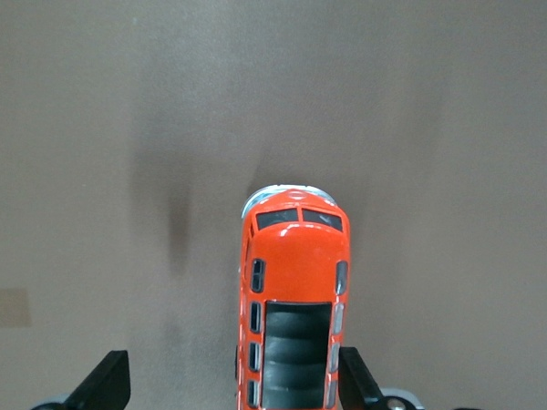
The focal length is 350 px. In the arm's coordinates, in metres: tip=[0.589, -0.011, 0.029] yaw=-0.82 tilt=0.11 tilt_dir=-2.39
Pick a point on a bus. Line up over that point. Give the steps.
Bus: at (294, 319)
Going straight down, the gripper lands at: (235, 356)
Error right in the image ≈ 0.025 m
Error up in the image ≈ 0.028 m
Image right, in the arm's axes = (cos(yaw), sin(yaw)) = (cos(-0.82), sin(-0.82)) = (0.682, -0.731)
Image up, in the arm's axes = (-sin(yaw), cos(yaw)) = (0.731, 0.682)
Move = error right × image right + error up × image up = 0.025 × (0.682, -0.731) + 0.028 × (0.731, 0.682) = (0.038, 0.001) m
Target = tip + move = (0.589, -0.011) + (0.038, 0.001) = (0.627, -0.010) m
Length of the move = √(0.038² + 0.001²) = 0.038 m
Lined up to begin with (within 0.02 m)? 0.038 ≥ 0.02, so no
